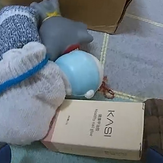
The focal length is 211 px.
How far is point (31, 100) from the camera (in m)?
0.153
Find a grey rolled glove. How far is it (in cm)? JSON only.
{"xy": [22, 96], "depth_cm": 15.1}
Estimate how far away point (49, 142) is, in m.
0.162
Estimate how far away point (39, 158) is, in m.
0.176
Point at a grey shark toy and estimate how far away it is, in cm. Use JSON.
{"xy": [64, 31], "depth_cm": 20.7}
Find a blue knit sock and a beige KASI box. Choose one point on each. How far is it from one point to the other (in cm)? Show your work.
Blue knit sock: pixel (17, 31), depth: about 17.4 cm
Beige KASI box: pixel (97, 129), depth: about 15.4 cm
Offset across the image: about 10.7 cm
Depth offset = 17.4 - 15.4 = 2.0 cm
Distance = sqrt(offset across the image^2 + depth offset^2) = sqrt(10.7^2 + 2.0^2) = 10.9 cm
